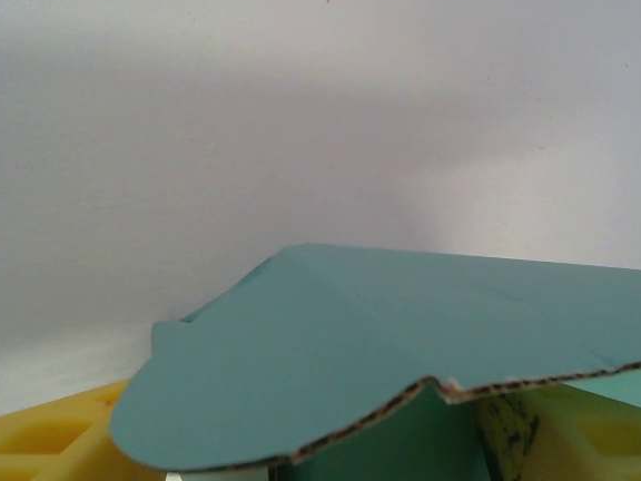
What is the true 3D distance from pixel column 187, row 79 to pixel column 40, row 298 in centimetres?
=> 9.3 cm
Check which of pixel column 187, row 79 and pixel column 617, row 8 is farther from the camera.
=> pixel column 617, row 8
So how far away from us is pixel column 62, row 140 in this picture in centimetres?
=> 14.4 cm
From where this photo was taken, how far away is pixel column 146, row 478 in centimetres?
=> 8.1 cm
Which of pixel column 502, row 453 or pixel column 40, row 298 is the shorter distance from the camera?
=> pixel column 502, row 453
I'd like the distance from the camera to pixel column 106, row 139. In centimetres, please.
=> 15.1 cm
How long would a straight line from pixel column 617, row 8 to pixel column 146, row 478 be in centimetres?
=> 45.9 cm
